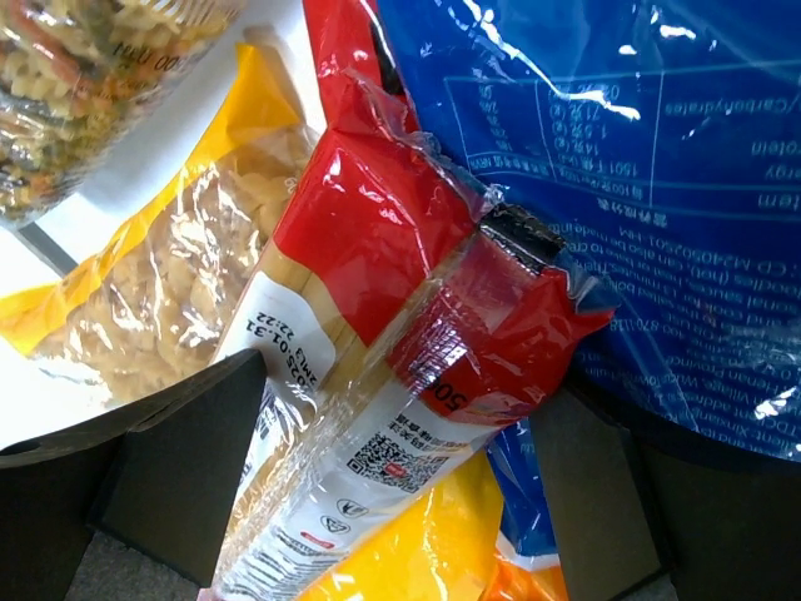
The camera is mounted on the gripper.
the packet at pixel [134, 322] camera range (cm) = 19
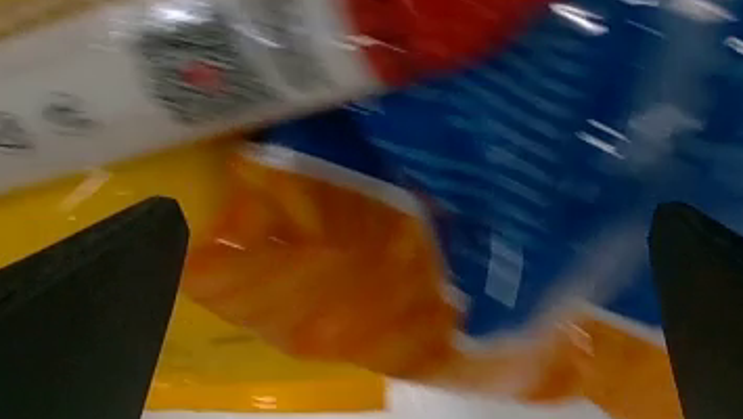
the packet at pixel [214, 369] camera range (cm) = 24
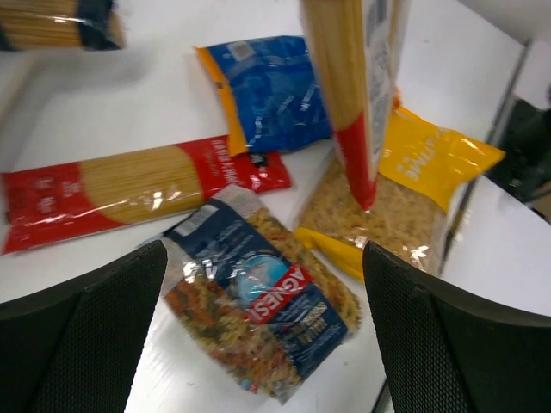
the spaghetti packet at pixel [65, 201] camera range (cm) = 32
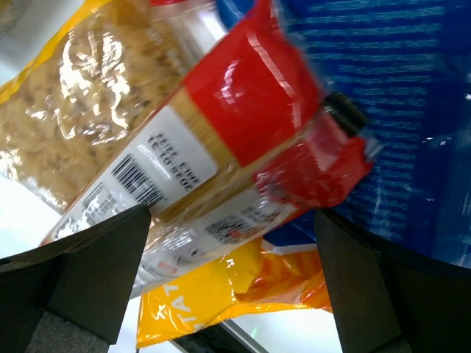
the packet at pixel [249, 147] camera range (cm) = 11
